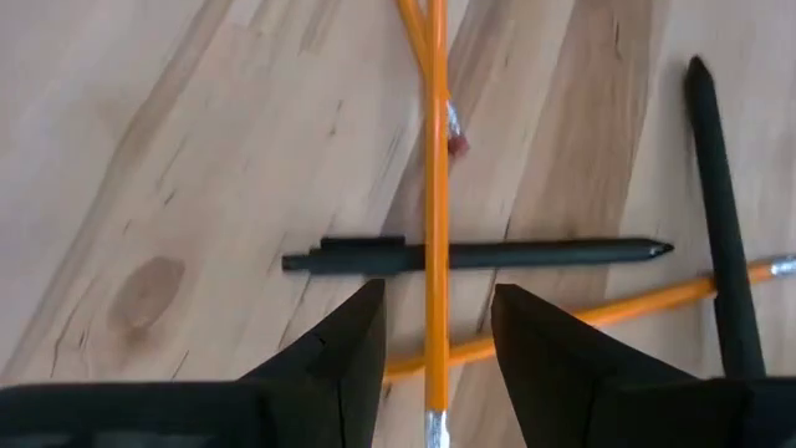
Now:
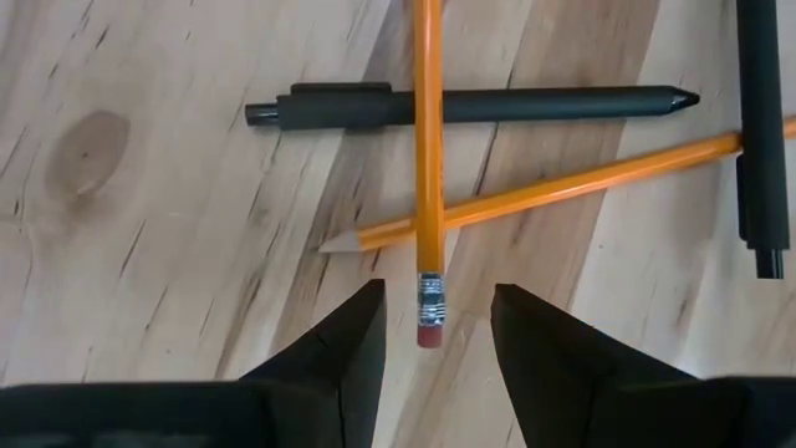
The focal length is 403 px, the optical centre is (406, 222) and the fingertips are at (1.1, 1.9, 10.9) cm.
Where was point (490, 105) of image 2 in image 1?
[489, 254]
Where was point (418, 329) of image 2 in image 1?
out of view
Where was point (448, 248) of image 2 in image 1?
[452, 385]
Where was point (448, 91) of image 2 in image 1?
[453, 243]
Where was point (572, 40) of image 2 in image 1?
[560, 194]
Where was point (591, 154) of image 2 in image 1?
[581, 296]
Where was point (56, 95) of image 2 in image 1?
[127, 245]
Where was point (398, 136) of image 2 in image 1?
[411, 281]
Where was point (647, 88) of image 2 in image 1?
[627, 240]
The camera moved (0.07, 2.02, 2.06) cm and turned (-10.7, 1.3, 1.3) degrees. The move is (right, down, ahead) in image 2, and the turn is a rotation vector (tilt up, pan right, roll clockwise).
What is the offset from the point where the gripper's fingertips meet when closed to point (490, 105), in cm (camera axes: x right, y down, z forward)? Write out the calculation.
In image 1: (489, 254)
Lens distortion: small
Without the rotation = (489, 254) rotated by (10.7, -1.3, -1.3) degrees = (480, 177)
Disparity in y = 177 - 105 = 72 px
Pixels from centre = 177 - 222 = -45 px
Depth = (focal length · move down - pixels from centre · move ahead) / disparity = (403 · 2.02 - (-45) · 2.06) / 72 = (814.06 - (-92.7)) / 72 = 906.76 / 72 = 12.6 cm
Right of the camera = (x - centre x) · depth / focal length = (490 - 406) · 12.6 / 403 = 2.6 cm
Down from the camera = (y - centre y) · depth / focal length = (105 - 222) · 12.6 / 403 = -3.7 cm
Offset = (right, down, depth) - fingertips = (2.6, -3.7, 12.6) - (1.1, 1.9, 10.9) = (1.5, -5.6, 1.7) cm
Between the fingers? no
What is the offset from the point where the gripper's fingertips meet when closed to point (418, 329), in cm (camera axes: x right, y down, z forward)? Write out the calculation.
In image 1: out of view, so can't triangulate
Depth ≈ 10.7 cm
Right of the camera = (x - centre x) · depth / focal length = (418 - 406) · 10.7 / 403 = 0.3 cm
Down from the camera = (y - centre y) · depth / focal length = (329 - 222) · 10.7 / 403 = 2.8 cm
Offset = (right, down, depth) - fingertips = (0.3, 2.8, 10.7) - (1.1, 1.9, 10.9) = (-0.8, 0.9, -0.2) cm
Between the fingers? yes
